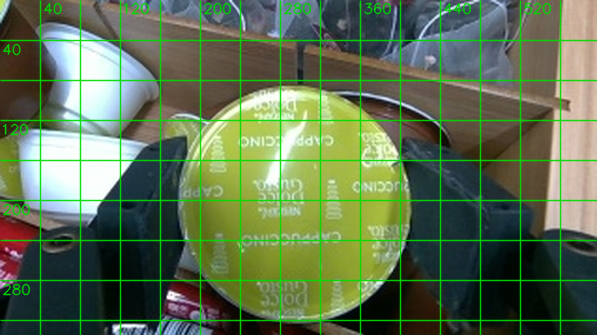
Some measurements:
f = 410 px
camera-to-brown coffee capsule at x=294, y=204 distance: 7.9 cm
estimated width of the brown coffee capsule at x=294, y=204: 4.7 cm
